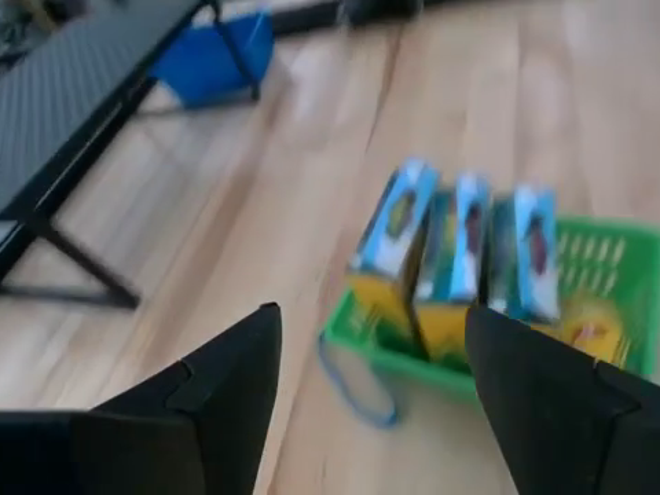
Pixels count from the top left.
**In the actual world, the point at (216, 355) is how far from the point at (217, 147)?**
48.1 cm

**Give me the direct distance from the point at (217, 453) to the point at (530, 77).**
45.3 cm

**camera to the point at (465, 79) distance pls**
45.1 cm

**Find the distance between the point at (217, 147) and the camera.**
52.5 cm

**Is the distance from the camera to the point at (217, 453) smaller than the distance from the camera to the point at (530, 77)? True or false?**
true

